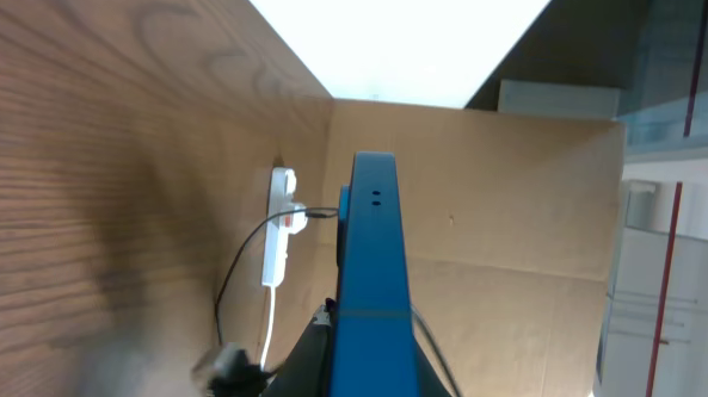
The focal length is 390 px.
<question>Please report the distance between the lens and the point at (108, 180).</question>
<answer>29.5 cm</answer>
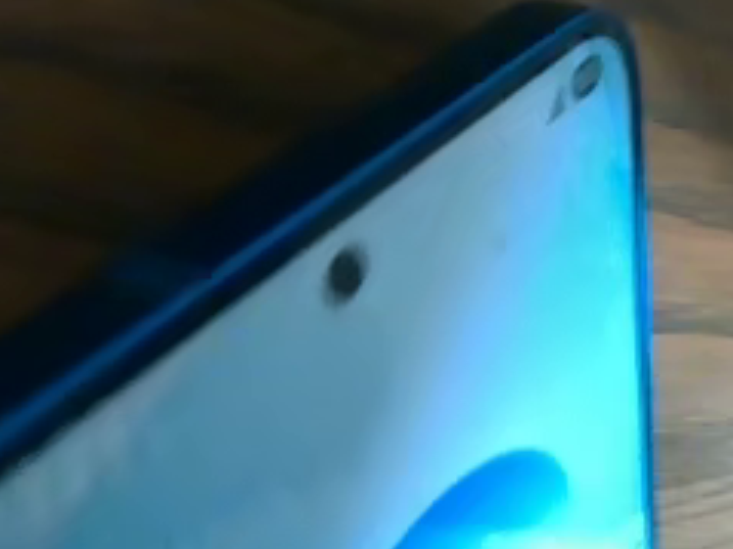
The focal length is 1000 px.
<question>Please report the distance between the lens and the point at (587, 265).</question>
<answer>9.3 cm</answer>
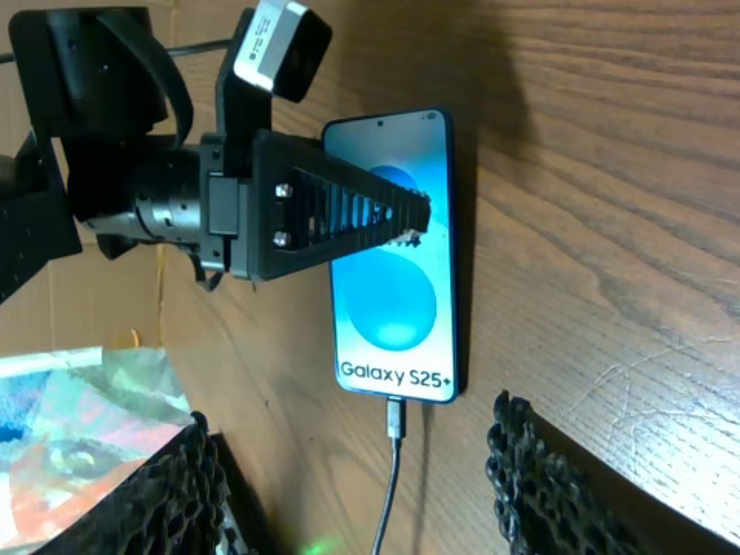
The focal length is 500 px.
<question>Please report the distance between the lens and the point at (719, 370).</question>
<answer>17.7 cm</answer>
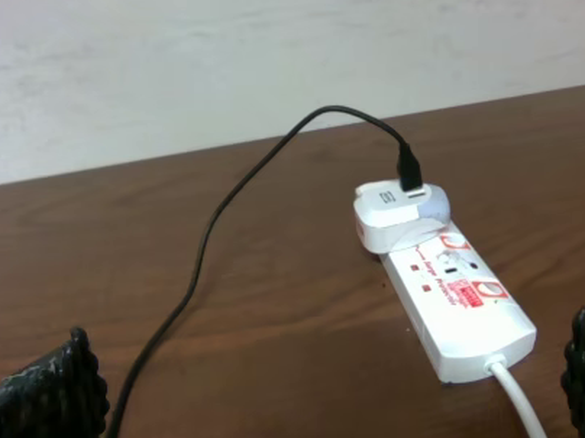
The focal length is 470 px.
<question>Please report the distance between the lens and the point at (281, 271).</question>
<answer>38.4 cm</answer>
